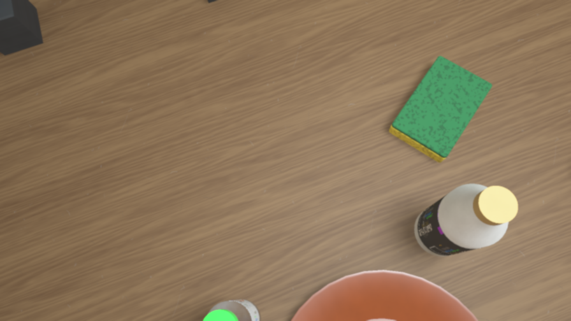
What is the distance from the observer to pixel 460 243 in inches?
15.09

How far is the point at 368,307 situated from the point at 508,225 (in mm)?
187

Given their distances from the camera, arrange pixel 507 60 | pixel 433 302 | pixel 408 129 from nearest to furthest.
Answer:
pixel 433 302
pixel 408 129
pixel 507 60

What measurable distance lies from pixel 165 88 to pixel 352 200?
0.28 metres

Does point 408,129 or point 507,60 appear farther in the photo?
point 507,60

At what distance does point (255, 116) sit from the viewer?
0.54 meters

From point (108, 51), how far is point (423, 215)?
0.46 m

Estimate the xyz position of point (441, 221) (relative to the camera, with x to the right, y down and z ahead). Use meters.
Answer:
(0.143, 0.056, 0.390)

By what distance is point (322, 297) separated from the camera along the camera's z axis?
0.46m

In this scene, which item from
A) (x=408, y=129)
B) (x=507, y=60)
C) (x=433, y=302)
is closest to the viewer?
(x=433, y=302)

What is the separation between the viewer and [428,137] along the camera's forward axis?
1.628ft

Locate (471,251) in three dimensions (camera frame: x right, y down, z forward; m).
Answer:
(0.209, 0.103, 0.481)

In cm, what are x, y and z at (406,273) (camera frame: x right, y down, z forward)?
(13.0, 12.1, 45.8)

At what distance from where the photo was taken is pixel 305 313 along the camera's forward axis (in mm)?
454

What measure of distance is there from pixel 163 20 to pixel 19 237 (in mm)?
334

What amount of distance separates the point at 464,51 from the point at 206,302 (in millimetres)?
447

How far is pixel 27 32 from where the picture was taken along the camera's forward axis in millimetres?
563

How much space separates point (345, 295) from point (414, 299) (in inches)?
2.91

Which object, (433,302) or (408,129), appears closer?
(433,302)

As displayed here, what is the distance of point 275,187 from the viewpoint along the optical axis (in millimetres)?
515

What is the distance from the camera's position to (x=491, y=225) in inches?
13.84

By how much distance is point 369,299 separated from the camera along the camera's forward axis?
46.1cm
